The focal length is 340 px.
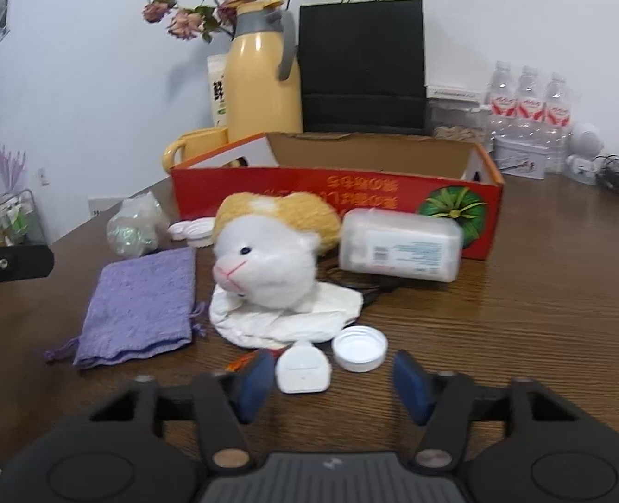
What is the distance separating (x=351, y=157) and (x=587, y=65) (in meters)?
0.603

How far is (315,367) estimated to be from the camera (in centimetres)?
16.9

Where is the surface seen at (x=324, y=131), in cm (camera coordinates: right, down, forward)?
(2.8, -24.4, 67.1)

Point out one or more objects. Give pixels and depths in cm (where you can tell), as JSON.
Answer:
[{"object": "open red cardboard box", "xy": [333, 187], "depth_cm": 29.3}, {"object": "purple cloth pouch", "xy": [141, 305], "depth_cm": 23.8}, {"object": "plush toy", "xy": [273, 243], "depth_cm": 19.9}, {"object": "clear plastic container", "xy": [401, 245]}]

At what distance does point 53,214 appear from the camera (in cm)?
134.5

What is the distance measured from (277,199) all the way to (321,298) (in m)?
0.090

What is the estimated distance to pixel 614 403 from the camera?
12.5cm

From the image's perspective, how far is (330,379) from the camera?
6.91 inches

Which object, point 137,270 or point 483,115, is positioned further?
point 483,115

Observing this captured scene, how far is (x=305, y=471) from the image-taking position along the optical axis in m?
0.050

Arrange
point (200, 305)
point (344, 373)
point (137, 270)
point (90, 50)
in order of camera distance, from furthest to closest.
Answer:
1. point (90, 50)
2. point (137, 270)
3. point (200, 305)
4. point (344, 373)

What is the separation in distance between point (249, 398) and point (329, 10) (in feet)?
2.316

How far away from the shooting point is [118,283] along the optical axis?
0.272 metres

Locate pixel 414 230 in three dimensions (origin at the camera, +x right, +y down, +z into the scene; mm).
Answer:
(70, -15, 225)

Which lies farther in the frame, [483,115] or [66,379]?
[483,115]

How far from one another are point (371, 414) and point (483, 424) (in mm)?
55

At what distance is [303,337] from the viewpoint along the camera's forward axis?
18.9 centimetres

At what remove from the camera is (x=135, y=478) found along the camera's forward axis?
44mm
